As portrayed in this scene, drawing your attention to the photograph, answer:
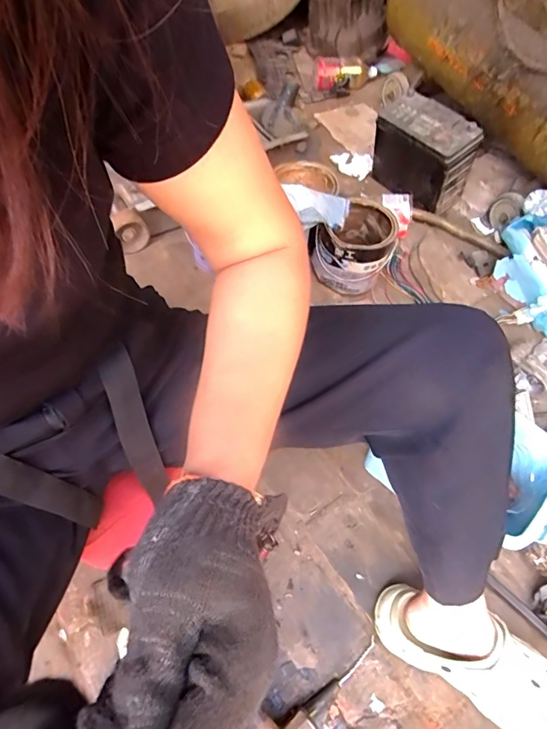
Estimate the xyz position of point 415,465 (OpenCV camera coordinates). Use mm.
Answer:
(155, 110, 487)

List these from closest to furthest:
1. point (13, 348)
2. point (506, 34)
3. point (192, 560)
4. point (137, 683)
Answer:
point (137, 683), point (192, 560), point (13, 348), point (506, 34)

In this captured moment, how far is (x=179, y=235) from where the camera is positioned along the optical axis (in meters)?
1.068

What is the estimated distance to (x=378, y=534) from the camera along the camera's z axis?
74.7cm

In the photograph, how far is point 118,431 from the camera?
1.438 feet

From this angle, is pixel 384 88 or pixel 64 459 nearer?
pixel 64 459

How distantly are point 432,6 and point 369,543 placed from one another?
140.3 centimetres

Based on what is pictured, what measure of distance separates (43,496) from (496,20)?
1411mm

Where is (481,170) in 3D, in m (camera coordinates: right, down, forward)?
(0.637, -0.596, 1.368)

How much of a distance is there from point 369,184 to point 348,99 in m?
0.424

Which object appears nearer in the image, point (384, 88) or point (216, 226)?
point (216, 226)

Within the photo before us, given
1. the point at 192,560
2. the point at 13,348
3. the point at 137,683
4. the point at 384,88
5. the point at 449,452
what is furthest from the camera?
the point at 384,88

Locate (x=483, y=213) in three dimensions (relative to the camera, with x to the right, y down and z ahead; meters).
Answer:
(0.582, -0.419, 1.236)

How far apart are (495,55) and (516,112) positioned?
0.149 meters

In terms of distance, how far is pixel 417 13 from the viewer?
1267mm

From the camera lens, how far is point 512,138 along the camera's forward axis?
3.818 ft

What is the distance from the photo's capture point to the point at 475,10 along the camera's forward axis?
1137mm

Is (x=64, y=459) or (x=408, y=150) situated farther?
(x=408, y=150)

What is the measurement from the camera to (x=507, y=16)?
3.533 feet

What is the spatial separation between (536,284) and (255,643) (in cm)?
102.9

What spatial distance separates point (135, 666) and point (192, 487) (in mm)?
77

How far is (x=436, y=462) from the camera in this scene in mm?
462

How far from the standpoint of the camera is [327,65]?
1.491 m
